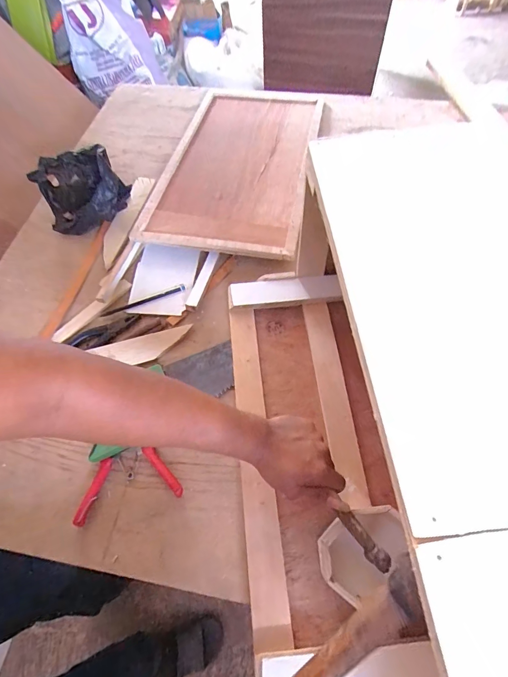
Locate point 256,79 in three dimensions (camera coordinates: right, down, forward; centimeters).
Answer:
(1.5, -136.5, 179.7)

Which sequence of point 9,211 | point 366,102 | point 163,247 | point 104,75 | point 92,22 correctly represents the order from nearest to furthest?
point 163,247 → point 366,102 → point 9,211 → point 92,22 → point 104,75

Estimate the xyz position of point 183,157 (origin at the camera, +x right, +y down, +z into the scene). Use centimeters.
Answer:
(-16.2, -41.9, 78.8)

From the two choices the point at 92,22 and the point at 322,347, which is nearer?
the point at 322,347

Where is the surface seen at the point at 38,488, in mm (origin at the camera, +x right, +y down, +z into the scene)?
(-326, 227, 517)

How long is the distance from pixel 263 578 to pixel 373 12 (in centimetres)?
159.3

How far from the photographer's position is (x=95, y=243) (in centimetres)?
70.4

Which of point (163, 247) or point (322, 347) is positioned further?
point (163, 247)

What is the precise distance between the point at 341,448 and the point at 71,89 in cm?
195.3

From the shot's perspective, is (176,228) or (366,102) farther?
(366,102)

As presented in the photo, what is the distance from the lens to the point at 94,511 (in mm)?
492

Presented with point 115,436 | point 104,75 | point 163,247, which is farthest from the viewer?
point 104,75

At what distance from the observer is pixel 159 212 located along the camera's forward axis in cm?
71.2

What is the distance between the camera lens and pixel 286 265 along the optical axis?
657 mm

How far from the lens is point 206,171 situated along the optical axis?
0.760m

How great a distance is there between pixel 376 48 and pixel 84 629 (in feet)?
6.988

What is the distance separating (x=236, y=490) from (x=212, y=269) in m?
0.405

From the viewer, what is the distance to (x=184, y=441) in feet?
1.227

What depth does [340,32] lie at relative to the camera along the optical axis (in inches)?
45.64

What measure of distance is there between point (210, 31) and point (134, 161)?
165.4 cm

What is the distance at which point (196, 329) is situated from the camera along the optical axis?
628 millimetres

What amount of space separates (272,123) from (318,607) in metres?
0.997

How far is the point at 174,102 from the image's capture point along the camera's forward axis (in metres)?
0.907
